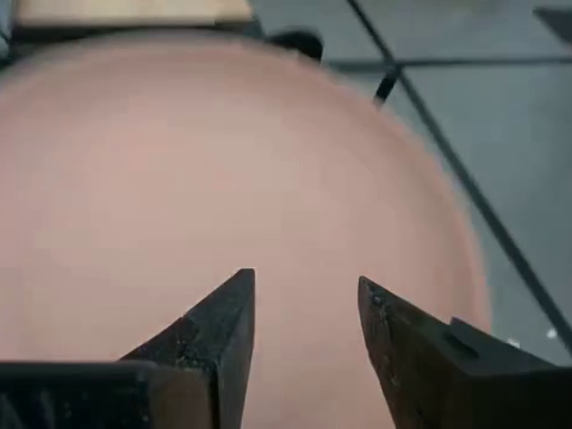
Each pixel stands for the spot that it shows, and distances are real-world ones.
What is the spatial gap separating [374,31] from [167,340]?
2.00 m

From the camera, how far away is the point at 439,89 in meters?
1.57

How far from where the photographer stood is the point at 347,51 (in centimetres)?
169.7

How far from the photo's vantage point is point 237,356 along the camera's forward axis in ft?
0.26

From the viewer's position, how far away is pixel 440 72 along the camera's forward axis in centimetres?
164.2

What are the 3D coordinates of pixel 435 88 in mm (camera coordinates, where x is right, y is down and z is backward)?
(594, -501, -1569)

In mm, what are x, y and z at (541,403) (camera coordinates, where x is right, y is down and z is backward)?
(28, 21, -44)

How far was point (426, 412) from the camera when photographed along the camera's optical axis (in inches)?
2.76

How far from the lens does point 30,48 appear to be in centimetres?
39.2

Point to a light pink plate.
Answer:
(179, 179)

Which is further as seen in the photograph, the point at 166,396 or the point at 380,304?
the point at 380,304

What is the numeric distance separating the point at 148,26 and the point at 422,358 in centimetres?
49.2

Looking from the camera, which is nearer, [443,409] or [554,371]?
[554,371]

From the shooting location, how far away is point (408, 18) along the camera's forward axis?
190.6cm

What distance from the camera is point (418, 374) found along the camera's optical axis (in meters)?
0.07

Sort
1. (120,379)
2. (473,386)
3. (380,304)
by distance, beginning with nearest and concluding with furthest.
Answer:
(120,379) → (473,386) → (380,304)

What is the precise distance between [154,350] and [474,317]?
0.525ft

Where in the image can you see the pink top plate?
(286, 215)

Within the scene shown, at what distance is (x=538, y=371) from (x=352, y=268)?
0.16 meters
